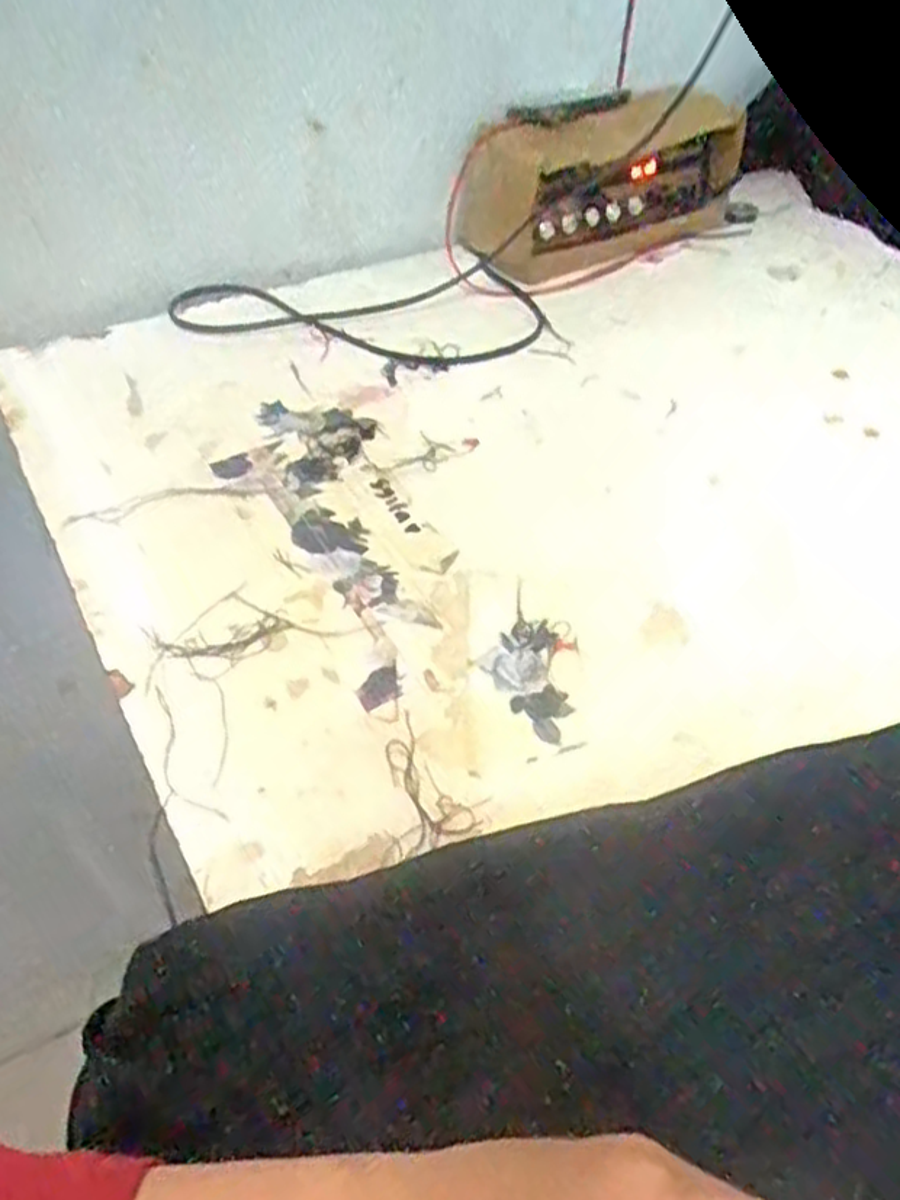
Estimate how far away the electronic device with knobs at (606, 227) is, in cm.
62.2
